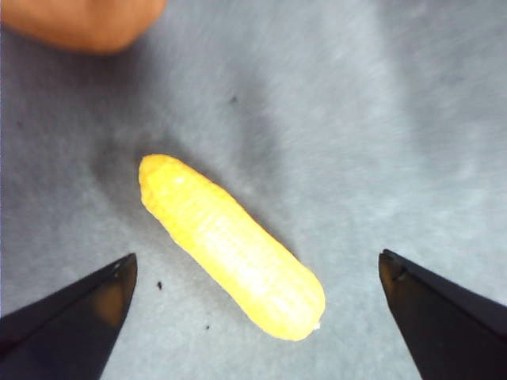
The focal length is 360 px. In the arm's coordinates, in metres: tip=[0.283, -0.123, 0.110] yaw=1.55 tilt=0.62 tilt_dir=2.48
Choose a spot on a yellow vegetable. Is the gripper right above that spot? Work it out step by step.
Yellow vegetable: at (234, 245)
Going straight down, the gripper lands at: (209, 263)
Error right in the image ≈ 0.011 m
Error up in the image ≈ 0.009 m
Image right, in the arm's axes = (cos(yaw), sin(yaw)) = (cos(1.55), sin(1.55)) = (0.021, 1.000)
Image up, in the arm's axes = (-sin(yaw), cos(yaw)) = (-1.000, 0.021)
Move = error right × image right + error up × image up = 0.011 × (0.021, 1.000) + 0.009 × (-1.000, 0.021) = (-0.009, 0.011) m
New position = tip + move = (0.283, -0.123) + (-0.009, 0.011) = (0.274, -0.112) m
Distance to move = √((-0.009)² + 0.011²) = 0.014 m
Lined up (within 0.02 m)? 0.014 < 0.02, so yes
